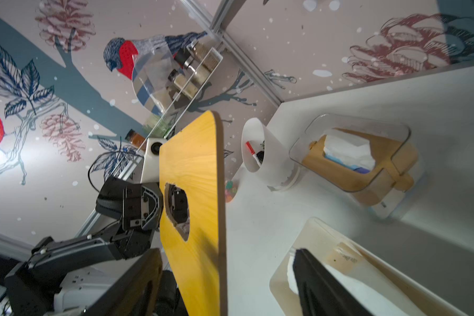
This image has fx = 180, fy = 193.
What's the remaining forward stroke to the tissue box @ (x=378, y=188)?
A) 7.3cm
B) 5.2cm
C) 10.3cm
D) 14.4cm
D
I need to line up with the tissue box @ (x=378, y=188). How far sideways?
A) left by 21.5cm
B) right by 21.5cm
B
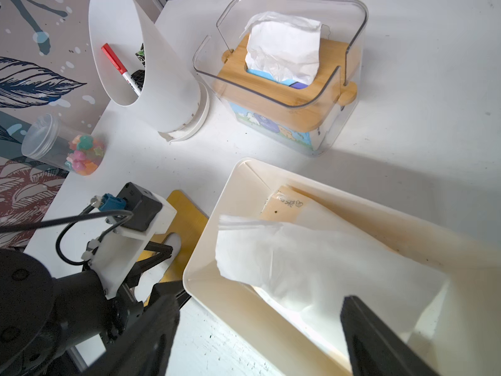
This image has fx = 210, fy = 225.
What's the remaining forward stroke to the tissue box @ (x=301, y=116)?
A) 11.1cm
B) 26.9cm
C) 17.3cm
C
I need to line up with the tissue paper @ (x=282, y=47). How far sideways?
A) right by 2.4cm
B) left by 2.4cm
A
